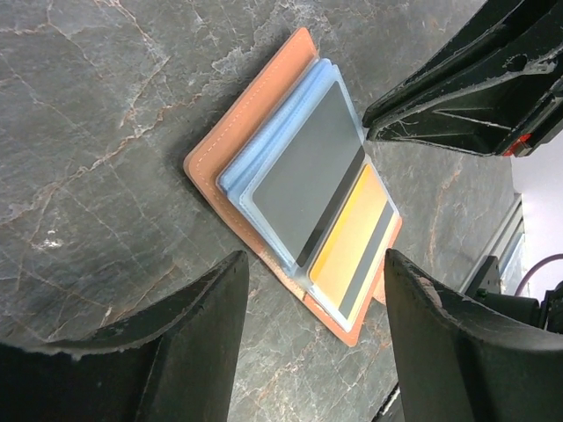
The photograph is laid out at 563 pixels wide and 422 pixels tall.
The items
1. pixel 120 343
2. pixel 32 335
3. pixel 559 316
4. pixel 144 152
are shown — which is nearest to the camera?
pixel 120 343

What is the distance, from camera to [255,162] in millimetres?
163

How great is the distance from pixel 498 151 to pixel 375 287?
0.116m

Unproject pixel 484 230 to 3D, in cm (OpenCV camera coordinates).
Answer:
(25.6, 2.5, 45.6)

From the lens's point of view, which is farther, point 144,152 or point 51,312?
point 144,152

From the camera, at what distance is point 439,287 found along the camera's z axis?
101mm

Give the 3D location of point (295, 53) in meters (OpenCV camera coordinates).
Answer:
(0.007, -0.079, 0.190)

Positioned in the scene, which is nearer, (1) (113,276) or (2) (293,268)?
(1) (113,276)

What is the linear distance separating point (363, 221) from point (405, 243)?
87 mm

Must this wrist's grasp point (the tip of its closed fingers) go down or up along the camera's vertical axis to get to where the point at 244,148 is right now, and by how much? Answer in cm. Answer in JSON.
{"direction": "up", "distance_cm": 4.6}

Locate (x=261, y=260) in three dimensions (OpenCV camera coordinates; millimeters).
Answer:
(-9, 24, 190)

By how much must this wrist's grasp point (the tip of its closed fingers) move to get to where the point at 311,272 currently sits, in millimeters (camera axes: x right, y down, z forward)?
(3, 13, 50)

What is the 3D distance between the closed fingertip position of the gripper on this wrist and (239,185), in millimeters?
43

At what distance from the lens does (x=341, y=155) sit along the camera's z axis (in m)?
0.209

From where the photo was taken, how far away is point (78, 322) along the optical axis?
132 millimetres

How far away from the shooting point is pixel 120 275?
0.464ft

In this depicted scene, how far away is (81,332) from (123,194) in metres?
0.048

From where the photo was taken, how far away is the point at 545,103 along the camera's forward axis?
7.26 inches

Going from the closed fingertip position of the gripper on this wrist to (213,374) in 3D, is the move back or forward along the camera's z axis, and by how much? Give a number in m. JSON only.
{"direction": "back", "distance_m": 0.048}

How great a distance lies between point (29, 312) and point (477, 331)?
12.5cm

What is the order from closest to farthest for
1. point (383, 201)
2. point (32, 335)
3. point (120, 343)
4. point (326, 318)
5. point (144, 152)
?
point (120, 343) < point (32, 335) < point (144, 152) < point (326, 318) < point (383, 201)

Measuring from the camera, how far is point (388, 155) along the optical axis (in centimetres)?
28.0

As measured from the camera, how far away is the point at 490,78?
17.7cm

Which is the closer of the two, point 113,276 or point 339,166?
point 113,276

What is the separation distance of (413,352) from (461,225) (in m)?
0.335

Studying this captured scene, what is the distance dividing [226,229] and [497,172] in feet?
1.529

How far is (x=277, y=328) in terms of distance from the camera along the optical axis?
0.197 meters
